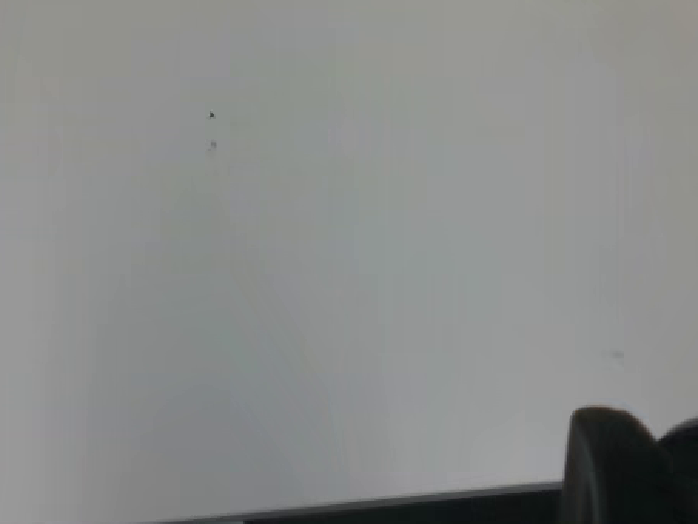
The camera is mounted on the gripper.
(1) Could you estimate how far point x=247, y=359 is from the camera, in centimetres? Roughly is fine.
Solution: Around 51 centimetres.
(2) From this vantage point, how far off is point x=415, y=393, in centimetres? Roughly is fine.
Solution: I'd say 50 centimetres.
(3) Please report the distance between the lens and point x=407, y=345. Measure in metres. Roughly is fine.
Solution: Roughly 0.51 metres from the viewpoint.
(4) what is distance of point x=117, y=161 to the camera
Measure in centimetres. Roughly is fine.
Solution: Around 56 centimetres.
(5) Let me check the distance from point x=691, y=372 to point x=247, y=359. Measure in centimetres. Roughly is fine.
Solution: That's roughly 24 centimetres.
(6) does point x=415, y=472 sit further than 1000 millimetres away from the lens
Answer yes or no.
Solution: No
